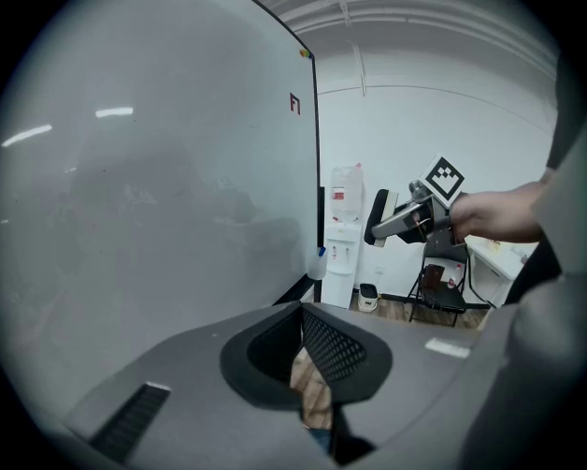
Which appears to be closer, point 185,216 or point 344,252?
point 185,216

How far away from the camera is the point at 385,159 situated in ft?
3.365

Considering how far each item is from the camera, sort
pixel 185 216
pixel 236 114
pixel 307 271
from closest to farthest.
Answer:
pixel 185 216, pixel 236 114, pixel 307 271

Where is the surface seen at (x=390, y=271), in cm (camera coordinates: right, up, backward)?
(99.6, -37.5, -126.2)

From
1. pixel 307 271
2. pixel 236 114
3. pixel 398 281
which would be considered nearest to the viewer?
pixel 236 114

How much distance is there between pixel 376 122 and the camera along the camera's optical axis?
952 millimetres

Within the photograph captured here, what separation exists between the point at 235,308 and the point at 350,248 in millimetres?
1072

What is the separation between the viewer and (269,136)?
280 mm

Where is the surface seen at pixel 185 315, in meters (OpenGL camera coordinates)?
(-0.184, -0.138, -0.188)

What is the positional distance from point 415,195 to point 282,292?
0.431 metres

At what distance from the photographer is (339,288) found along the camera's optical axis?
128.7 cm

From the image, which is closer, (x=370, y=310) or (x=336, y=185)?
(x=336, y=185)

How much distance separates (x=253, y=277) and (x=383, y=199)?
1.049 ft

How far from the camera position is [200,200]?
19.3 cm

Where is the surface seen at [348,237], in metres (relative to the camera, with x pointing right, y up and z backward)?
(0.459, -0.020, -1.136)

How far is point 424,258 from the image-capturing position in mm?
982

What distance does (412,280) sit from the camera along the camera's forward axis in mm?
1168

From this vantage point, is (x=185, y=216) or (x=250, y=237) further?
(x=250, y=237)

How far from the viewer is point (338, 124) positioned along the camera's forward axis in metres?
1.098

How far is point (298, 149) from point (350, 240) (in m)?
0.937

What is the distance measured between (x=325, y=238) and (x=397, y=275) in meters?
0.889

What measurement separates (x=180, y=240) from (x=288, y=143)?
1.095ft

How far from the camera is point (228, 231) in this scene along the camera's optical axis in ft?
0.805
